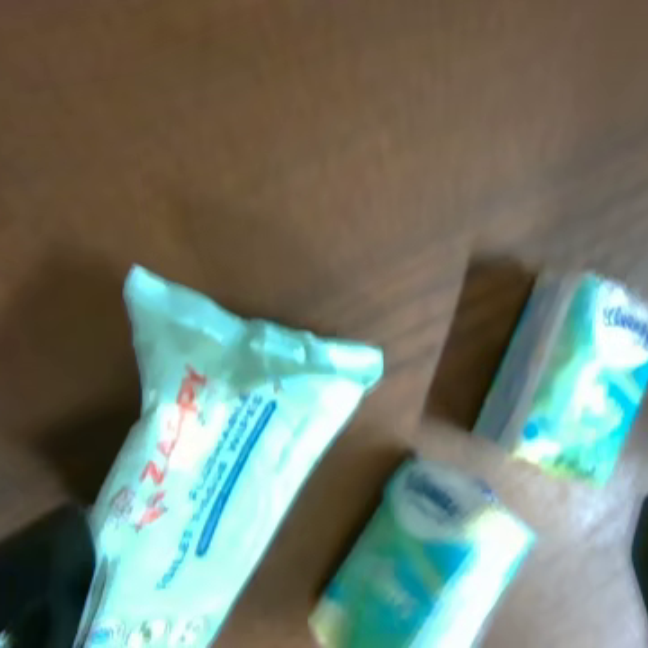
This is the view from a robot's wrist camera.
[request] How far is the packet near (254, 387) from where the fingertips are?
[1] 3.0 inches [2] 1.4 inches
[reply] 1
